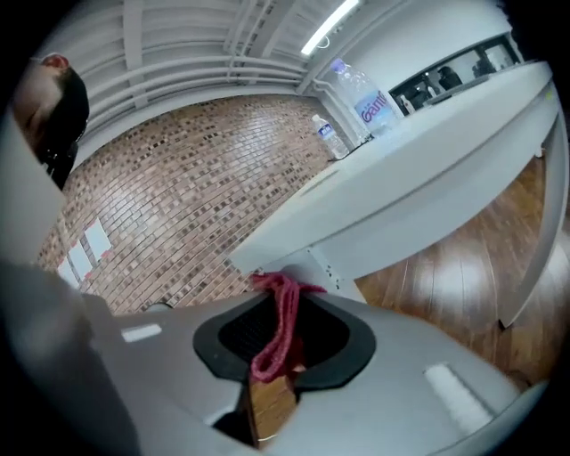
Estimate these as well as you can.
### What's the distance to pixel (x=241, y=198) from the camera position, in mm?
1259 mm

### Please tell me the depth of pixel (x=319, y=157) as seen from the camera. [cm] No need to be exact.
204 cm

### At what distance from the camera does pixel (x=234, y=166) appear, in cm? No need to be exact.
127 cm

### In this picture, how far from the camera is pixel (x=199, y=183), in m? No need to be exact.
1.06 m

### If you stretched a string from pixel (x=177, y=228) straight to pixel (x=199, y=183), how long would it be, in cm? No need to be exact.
45 cm

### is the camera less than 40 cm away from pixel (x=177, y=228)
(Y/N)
N

